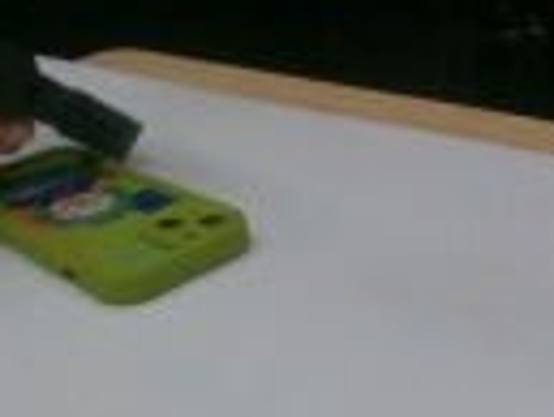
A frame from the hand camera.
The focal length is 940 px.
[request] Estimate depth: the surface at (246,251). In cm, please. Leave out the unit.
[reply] 40.1
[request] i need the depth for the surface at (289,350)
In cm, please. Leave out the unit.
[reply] 33.1
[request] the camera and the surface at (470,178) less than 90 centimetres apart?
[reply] Yes
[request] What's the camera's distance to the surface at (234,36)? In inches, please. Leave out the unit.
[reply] 67.6
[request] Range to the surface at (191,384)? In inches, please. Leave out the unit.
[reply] 12.5
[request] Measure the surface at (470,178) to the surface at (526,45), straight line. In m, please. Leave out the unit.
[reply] 1.543
